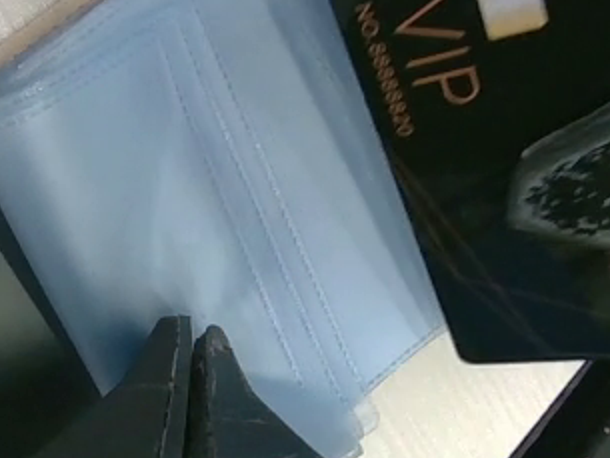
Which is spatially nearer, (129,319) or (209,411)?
(209,411)

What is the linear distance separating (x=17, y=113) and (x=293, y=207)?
0.06m

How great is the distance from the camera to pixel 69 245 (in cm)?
13.1

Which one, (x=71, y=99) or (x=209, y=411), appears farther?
(x=71, y=99)

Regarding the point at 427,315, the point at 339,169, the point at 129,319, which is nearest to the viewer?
the point at 129,319

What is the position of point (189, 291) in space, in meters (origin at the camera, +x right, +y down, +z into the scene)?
(-0.022, 0.012, 0.146)

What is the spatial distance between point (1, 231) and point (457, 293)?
8.9cm

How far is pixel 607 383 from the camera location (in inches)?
9.58

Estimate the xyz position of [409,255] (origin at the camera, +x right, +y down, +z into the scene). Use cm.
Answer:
(2.2, 0.6, 17.6)

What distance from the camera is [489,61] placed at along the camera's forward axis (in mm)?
133

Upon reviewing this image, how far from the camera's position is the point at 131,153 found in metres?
0.14

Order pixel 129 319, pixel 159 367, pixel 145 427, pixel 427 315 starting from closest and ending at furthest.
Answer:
pixel 145 427
pixel 159 367
pixel 129 319
pixel 427 315

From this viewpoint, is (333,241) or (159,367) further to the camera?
(333,241)

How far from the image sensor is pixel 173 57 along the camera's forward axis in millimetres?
141

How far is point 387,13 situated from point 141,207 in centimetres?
5.3

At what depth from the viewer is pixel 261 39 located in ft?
0.50

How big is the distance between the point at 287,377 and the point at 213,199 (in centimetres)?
4.0

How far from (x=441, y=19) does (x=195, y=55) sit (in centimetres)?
4.4

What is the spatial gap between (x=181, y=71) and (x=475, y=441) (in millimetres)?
124

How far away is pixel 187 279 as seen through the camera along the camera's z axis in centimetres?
14.5

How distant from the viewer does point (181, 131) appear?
14.3 cm

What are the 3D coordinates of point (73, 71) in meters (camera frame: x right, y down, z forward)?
(-0.040, -0.027, 0.131)

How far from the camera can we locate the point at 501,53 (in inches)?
5.16
